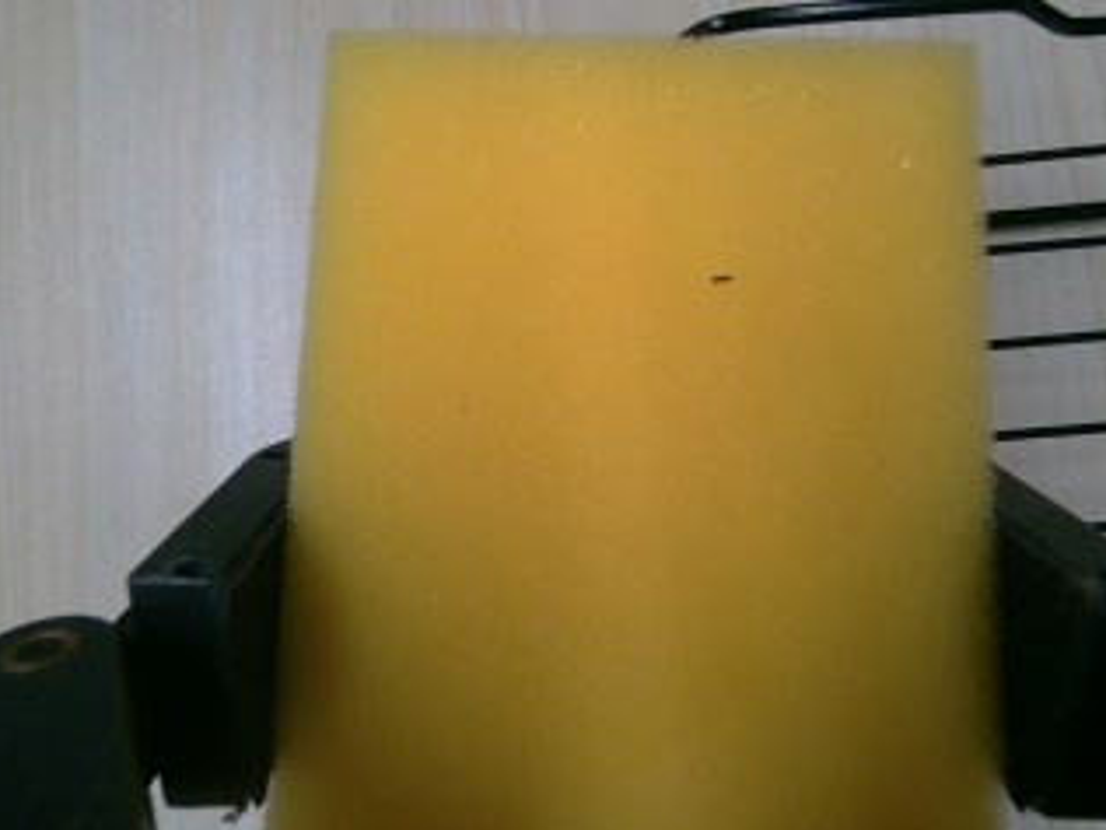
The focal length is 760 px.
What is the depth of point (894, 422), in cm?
6.8
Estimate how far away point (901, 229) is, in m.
0.069
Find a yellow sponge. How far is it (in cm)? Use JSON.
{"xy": [642, 537], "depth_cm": 6.7}
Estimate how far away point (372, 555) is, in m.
0.069
